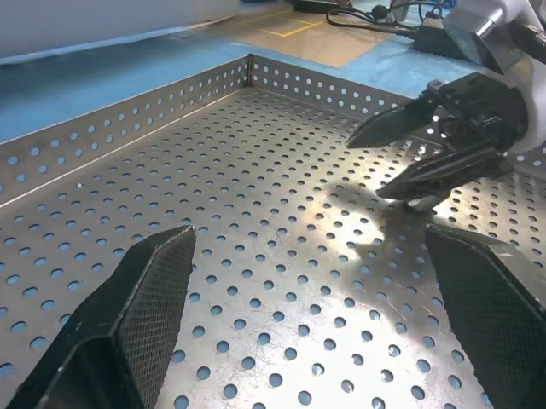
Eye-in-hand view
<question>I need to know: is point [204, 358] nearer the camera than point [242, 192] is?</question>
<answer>Yes</answer>
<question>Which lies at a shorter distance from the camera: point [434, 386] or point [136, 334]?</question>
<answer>point [136, 334]</answer>
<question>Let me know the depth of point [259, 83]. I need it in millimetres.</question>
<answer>429</answer>
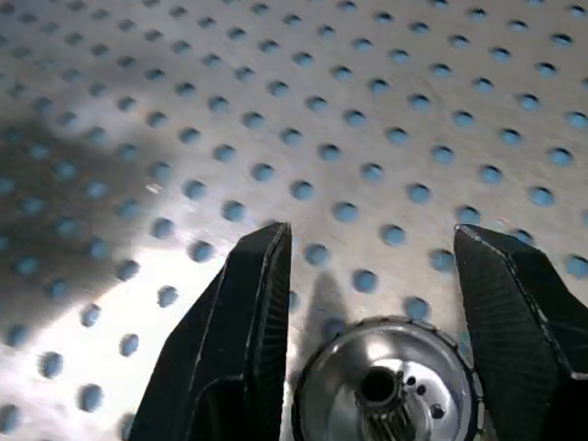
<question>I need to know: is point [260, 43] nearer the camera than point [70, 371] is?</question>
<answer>No</answer>
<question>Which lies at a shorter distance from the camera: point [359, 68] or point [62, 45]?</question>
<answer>point [359, 68]</answer>
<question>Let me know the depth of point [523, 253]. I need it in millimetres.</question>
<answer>81</answer>
